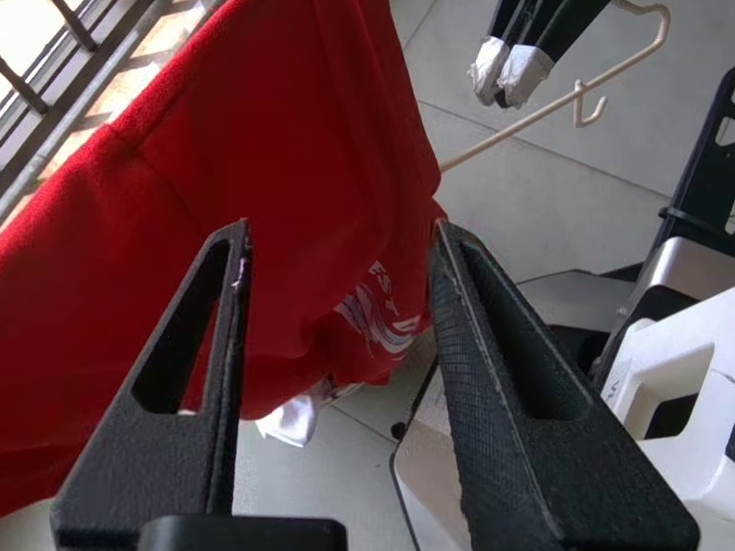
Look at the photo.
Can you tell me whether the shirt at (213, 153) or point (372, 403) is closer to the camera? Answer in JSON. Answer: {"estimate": "shirt at (213, 153)"}
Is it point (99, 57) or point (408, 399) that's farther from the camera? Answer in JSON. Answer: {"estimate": "point (408, 399)"}
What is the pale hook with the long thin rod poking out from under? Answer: The red fabric.
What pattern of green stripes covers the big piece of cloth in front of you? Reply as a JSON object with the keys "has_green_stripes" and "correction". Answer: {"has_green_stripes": false, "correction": "The cloth is plain red apart from a small printed design with pale lettering and swirls."}
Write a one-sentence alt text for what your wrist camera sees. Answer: A red garment with a pale printed design hangs beyond two black gripper fingers, above a light tiled floor and near a barred opening.
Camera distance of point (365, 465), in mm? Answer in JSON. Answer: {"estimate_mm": 997}
